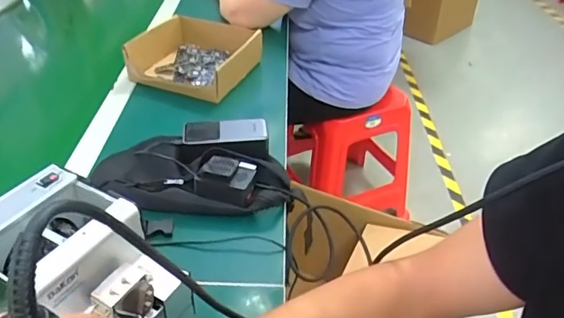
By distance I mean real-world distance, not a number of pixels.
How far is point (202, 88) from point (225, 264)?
1.344ft

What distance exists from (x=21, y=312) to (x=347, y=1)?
3.671 feet

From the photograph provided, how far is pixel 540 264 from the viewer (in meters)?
0.29

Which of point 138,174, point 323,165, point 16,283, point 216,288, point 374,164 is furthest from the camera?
point 374,164

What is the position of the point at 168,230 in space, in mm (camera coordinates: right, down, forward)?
(-151, 94, 624)

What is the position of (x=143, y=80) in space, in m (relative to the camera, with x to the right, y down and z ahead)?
(-0.283, -0.160, 0.958)

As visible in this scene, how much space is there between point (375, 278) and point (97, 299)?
251 mm

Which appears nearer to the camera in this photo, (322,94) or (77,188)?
(77,188)

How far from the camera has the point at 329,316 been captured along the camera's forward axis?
36.4 cm

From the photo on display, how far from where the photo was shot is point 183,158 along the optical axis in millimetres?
736

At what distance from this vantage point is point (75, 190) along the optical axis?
490 millimetres

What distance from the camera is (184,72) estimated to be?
0.98 metres

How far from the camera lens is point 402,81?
281.2cm

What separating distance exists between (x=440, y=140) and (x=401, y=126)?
2.627 feet

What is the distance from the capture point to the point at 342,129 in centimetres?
143.3

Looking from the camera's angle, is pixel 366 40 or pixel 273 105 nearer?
pixel 273 105

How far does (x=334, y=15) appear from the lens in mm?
1210

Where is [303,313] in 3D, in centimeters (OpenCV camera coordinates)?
(1.7, 11.9, 36.1)

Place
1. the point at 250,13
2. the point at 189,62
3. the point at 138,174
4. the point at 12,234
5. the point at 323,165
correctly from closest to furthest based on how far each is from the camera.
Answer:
the point at 12,234 → the point at 138,174 → the point at 189,62 → the point at 250,13 → the point at 323,165

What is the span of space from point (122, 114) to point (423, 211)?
1544mm

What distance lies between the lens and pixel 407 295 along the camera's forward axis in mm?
391

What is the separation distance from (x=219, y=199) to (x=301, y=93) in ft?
2.59

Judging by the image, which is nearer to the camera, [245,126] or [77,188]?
[77,188]
